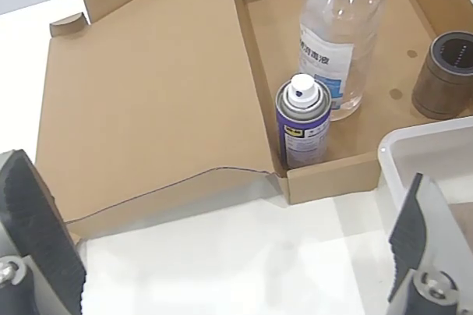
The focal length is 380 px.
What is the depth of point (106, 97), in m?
0.429
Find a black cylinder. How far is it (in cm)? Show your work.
Location: (460, 58)
Edges: (425, 60), (472, 88)
Size in the image = sqrt((472 - 425)^2 + (88 - 60)^2) = 55 px
True size: about 4.6 cm
Distance = focal length * true size / size in the image = 380 * 4.6 / 55 = 31.8 cm
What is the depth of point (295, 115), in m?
0.287
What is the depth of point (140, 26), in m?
0.457
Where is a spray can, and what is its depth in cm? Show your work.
Location: (301, 100)
Edges: (277, 121), (329, 121)
Size in the image = 329 - 277 = 52 px
True size: about 4.1 cm
Distance = focal length * true size / size in the image = 380 * 4.1 / 52 = 30.0 cm
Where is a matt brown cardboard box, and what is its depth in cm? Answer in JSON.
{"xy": [156, 115], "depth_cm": 38.3}
